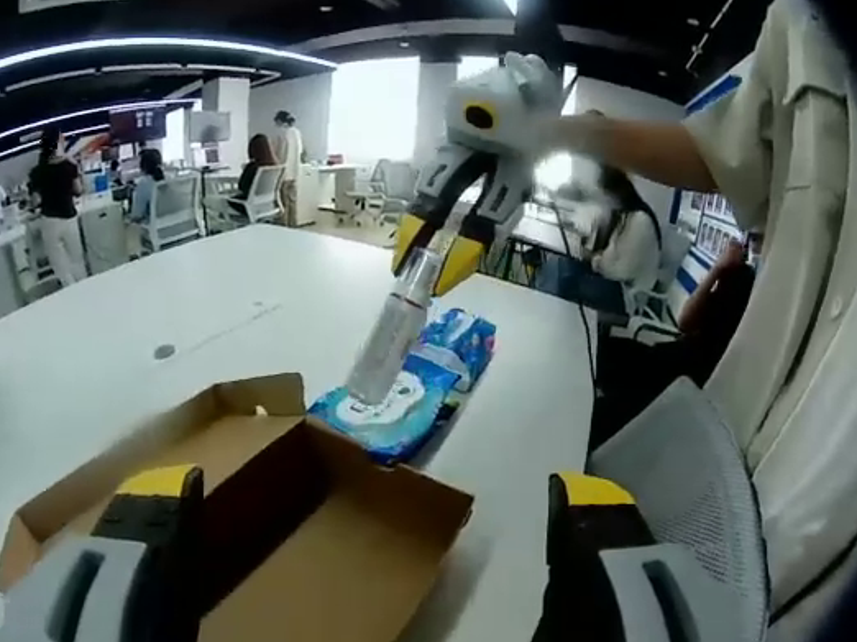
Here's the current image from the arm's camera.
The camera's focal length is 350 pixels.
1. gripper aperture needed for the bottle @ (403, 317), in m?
0.031 meters.
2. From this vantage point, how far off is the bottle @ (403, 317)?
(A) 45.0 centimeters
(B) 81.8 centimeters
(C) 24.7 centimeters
C
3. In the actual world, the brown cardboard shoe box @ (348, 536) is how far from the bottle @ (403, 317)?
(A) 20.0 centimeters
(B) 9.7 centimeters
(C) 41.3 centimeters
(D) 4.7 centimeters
A
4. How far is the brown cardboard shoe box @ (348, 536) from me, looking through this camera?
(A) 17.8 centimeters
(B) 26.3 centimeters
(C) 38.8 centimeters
B
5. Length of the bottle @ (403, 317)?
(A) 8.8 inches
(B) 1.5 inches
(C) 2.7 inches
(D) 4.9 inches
D
